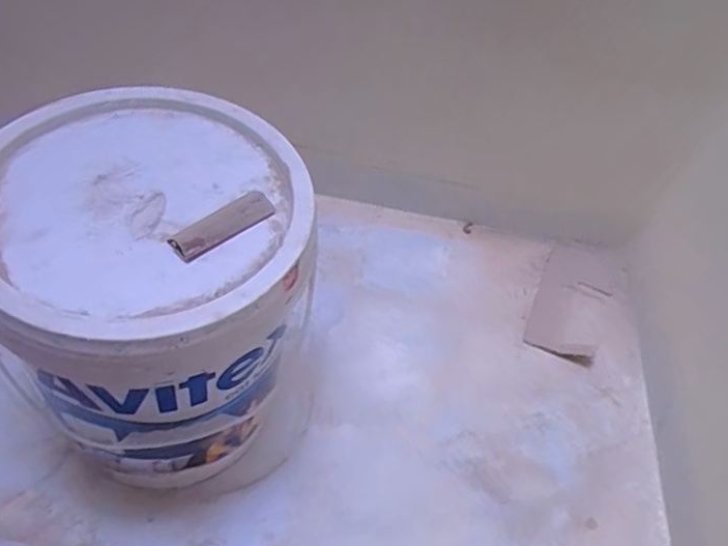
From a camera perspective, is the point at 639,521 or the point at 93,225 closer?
the point at 93,225

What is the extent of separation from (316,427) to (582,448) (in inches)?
13.94

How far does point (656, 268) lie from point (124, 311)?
0.83 metres

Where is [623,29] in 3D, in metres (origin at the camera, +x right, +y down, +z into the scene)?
(0.318, -0.299, 0.786)

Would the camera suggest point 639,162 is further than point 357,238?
No

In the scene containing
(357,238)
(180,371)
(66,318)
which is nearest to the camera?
(66,318)

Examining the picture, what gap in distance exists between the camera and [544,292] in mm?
988

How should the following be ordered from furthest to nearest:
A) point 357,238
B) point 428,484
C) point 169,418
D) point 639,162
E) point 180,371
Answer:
point 357,238 → point 639,162 → point 428,484 → point 169,418 → point 180,371

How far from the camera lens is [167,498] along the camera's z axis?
70.9cm

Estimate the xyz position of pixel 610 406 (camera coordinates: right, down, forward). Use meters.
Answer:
(0.342, 0.186, 0.884)

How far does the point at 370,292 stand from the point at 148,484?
1.372 feet

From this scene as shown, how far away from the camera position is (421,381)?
87.2 centimetres

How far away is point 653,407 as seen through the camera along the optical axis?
904 millimetres

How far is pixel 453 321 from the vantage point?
951 millimetres

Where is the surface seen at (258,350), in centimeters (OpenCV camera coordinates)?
(-9.7, 7.1, 56.0)

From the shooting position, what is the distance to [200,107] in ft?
1.97

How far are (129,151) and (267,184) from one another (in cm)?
13.3

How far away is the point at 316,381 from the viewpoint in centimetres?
83.4

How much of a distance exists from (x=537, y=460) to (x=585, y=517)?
0.08 metres

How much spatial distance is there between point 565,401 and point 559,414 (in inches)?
1.00

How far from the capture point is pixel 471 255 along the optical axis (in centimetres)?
103.2

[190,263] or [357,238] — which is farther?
[357,238]

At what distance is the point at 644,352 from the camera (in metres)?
0.94
